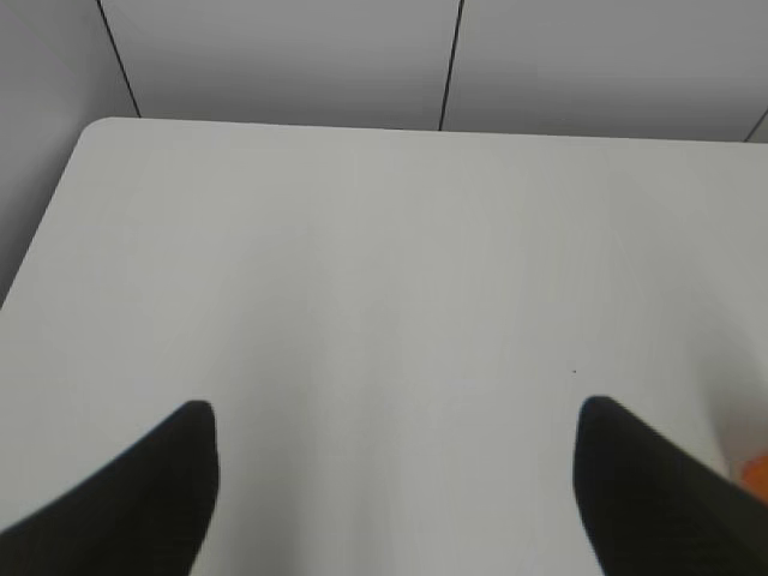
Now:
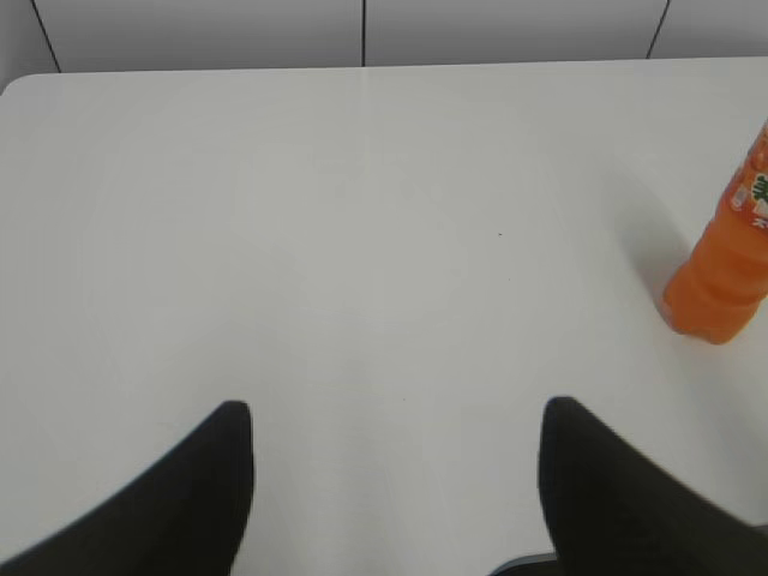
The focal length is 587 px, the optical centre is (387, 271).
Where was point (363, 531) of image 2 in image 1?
out of view
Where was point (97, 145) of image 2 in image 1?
[149, 260]
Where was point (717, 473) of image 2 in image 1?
out of view
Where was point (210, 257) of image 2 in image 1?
[252, 411]
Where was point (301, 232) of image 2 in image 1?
[343, 382]
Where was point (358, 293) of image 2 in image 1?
[395, 467]
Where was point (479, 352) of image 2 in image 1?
[514, 554]
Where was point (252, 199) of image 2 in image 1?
[296, 337]
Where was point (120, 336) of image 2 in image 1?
hidden
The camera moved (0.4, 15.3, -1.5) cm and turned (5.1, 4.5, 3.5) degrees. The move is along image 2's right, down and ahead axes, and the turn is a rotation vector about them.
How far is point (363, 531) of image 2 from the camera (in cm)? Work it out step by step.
In image 1: out of view, so can't triangulate
Depth by eye: about 29.6 cm
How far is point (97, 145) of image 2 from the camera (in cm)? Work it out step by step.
In image 1: (149, 260)
Lens distortion: small
Corrected for the turn = (149, 260) rotated by (-5.1, -4.5, -3.5) degrees = (94, 329)
Shift in y = 329 - 145 = 184 px
Pixels from centre = 329 - 271 = 58 px
Depth = (focal length * move down - pixels from centre * move ahead) / shift = (587 * 15.3 - 58 * (-1.5)) / 184 = (8981.1 - (-87)) / 184 = 9068.1 / 184 = 49.3 cm
